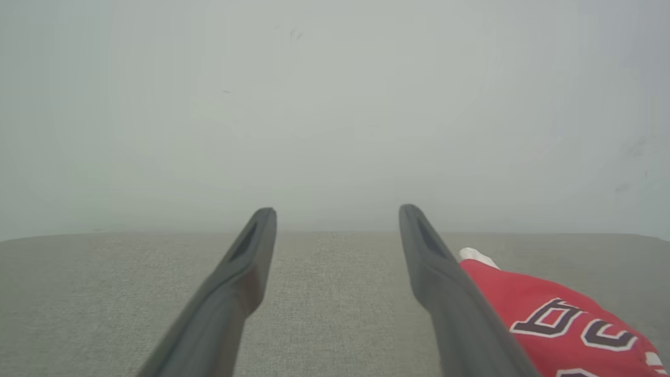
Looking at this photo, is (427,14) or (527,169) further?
(527,169)

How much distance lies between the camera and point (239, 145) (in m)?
0.538

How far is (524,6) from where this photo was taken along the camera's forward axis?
491mm

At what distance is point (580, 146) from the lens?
60.9 centimetres

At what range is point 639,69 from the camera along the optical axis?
21.82 inches

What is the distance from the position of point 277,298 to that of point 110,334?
141 millimetres

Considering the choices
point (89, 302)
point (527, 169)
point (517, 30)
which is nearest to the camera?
point (89, 302)

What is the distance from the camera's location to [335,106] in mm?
527

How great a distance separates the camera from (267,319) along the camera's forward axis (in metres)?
0.284

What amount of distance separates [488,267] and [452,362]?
9.86 inches

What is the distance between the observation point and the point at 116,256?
0.367 meters

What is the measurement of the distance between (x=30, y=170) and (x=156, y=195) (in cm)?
20.0

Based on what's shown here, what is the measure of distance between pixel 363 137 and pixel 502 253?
0.957ft

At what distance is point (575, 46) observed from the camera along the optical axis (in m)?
0.525

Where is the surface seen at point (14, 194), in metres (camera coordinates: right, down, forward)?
(-0.551, 0.011, 0.536)

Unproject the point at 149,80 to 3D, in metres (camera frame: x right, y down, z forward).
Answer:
(-0.282, -0.165, 0.485)

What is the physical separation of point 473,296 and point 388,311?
24.9 cm

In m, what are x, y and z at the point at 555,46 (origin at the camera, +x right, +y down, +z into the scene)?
(0.391, -0.254, 0.522)

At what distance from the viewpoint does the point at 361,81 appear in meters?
0.515

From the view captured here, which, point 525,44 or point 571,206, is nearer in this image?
point 525,44

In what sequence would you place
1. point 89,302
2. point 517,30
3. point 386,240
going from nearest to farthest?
point 89,302 < point 386,240 < point 517,30

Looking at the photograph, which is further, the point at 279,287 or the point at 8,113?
the point at 8,113

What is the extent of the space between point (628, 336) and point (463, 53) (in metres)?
0.472
